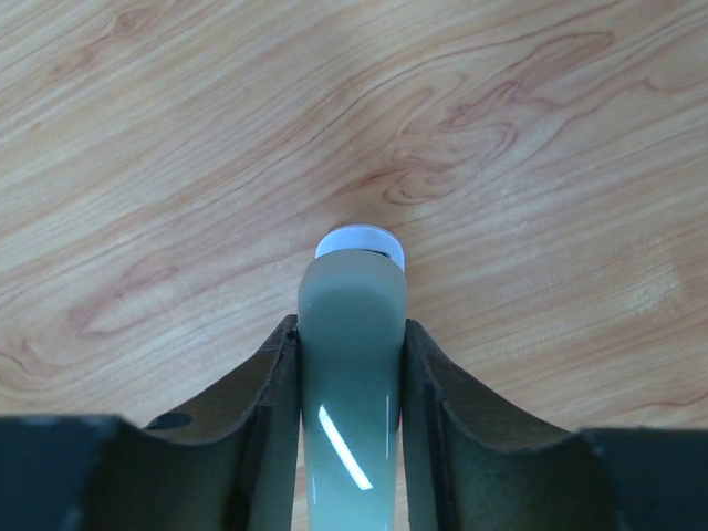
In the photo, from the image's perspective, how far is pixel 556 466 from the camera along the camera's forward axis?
0.140 feet

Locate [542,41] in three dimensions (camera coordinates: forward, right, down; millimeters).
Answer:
(143, 57, -67)

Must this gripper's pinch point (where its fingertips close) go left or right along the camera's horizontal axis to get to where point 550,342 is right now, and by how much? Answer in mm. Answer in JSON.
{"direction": "right", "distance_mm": 70}

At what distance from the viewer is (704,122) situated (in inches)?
5.69

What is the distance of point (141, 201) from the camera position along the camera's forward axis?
167mm

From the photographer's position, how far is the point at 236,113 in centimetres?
15.6

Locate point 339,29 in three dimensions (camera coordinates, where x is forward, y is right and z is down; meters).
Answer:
(0.147, -0.005, -0.072)

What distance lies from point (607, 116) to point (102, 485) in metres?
0.16

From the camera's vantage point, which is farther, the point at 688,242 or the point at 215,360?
the point at 215,360

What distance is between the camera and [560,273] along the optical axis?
161mm

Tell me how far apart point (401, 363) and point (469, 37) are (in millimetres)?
99

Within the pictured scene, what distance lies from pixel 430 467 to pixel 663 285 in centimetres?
11.6

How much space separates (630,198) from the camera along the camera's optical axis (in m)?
0.15

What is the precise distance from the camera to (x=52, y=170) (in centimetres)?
16.7

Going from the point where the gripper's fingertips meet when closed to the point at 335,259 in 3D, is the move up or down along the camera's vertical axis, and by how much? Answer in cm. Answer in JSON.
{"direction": "up", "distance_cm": 2.0}

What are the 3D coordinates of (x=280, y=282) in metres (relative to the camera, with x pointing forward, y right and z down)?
(0.171, -0.026, 0.006)

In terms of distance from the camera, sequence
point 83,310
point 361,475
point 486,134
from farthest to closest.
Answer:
point 83,310 > point 486,134 > point 361,475

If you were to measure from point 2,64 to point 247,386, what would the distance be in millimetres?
148

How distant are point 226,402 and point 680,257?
15.2cm

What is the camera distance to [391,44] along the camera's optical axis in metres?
0.15

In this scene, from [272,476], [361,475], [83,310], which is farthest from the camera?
[83,310]

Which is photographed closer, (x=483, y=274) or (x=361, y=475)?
(x=361, y=475)

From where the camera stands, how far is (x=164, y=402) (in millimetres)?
188

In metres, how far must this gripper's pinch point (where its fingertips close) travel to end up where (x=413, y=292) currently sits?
0.03

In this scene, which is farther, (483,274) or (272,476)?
(483,274)

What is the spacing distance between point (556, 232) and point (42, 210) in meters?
0.18

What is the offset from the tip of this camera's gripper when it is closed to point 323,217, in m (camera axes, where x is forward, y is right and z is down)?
(0.014, -0.010, -0.035)
